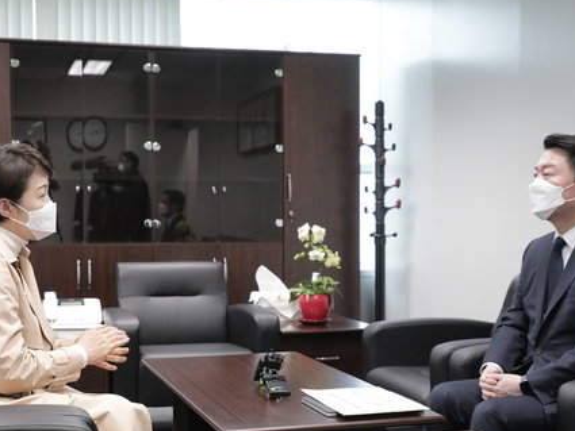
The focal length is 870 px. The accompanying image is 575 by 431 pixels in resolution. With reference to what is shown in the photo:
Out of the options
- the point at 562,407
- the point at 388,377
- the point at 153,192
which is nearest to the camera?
the point at 562,407

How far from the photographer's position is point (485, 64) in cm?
513

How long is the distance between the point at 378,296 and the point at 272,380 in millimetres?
3220

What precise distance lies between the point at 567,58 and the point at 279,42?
267 centimetres

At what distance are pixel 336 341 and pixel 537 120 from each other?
1558 mm

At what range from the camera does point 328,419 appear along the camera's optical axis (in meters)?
2.41

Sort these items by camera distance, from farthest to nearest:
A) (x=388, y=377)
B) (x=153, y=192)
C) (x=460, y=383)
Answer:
(x=153, y=192) → (x=388, y=377) → (x=460, y=383)

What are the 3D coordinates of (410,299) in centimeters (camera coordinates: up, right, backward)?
(-57, 84, -601)

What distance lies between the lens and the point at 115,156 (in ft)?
17.5

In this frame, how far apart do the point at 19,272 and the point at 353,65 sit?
368 centimetres

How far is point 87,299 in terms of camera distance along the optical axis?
4.75m

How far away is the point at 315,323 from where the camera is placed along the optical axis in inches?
185

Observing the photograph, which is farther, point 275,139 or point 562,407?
point 275,139

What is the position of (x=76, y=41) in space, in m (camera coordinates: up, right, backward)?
(1.15, -1.39, -5.74)

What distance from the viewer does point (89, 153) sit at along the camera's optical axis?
207 inches

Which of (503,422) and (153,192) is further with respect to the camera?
(153,192)

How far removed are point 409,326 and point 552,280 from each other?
1.01 metres

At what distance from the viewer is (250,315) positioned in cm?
450

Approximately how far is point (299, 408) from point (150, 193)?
10.1ft

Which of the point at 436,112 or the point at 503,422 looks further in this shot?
the point at 436,112

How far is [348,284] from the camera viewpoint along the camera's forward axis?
579 cm

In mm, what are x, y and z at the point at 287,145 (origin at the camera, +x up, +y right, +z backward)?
(451, -1, -5623)

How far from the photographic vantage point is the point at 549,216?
10.1 ft
